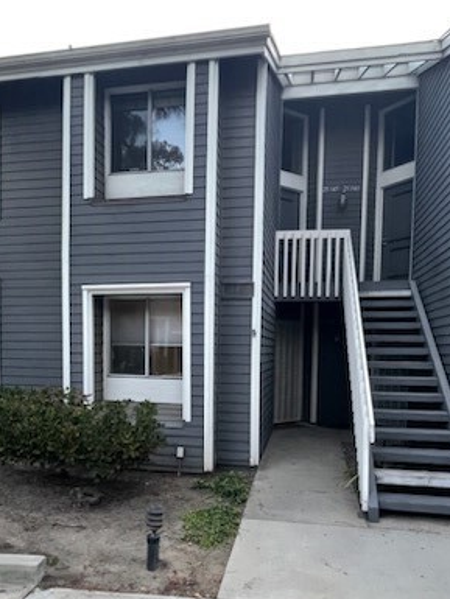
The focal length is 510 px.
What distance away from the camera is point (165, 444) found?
5.90 metres

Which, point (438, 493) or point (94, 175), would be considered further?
point (94, 175)

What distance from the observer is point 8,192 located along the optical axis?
23.3 ft

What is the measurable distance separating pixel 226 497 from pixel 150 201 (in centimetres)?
354

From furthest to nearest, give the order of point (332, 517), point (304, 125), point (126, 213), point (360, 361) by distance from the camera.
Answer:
1. point (304, 125)
2. point (126, 213)
3. point (360, 361)
4. point (332, 517)

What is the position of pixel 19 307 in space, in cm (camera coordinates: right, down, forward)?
(-279, 12, 689)

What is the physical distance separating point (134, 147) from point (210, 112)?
120 cm

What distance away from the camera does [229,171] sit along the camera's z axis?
652cm

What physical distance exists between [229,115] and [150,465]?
4368mm

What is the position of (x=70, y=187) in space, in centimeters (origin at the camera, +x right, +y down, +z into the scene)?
(-193, -137, 656)

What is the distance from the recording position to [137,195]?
6.76 metres

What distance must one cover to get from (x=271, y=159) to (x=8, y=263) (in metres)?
3.83

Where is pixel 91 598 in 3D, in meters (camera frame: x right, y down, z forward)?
(-0.85, 1.90, 3.02)

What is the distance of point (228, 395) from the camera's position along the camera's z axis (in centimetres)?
629

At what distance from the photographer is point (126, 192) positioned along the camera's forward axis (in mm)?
6782

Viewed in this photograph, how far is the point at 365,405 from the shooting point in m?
5.02

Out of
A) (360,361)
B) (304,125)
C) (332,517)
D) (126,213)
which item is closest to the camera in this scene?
(332,517)

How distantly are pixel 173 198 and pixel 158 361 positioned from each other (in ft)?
6.57

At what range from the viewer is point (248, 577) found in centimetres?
336

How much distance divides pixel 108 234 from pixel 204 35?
8.12 ft

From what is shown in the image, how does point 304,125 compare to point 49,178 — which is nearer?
point 49,178

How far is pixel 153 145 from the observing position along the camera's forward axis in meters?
6.81

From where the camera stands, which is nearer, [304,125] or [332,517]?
[332,517]
